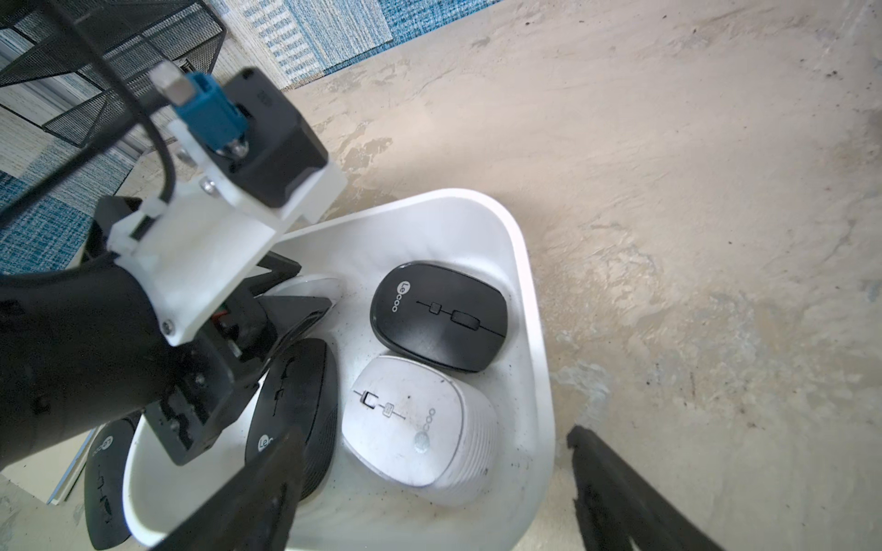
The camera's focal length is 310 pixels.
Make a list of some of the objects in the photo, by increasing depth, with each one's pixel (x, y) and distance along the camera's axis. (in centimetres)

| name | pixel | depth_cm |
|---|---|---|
| black computer mouse | [434, 315] | 19.5 |
| white plastic bin | [468, 231] | 20.1 |
| black computer mouse | [300, 388] | 20.8 |
| black computer mouse | [103, 475] | 24.2 |

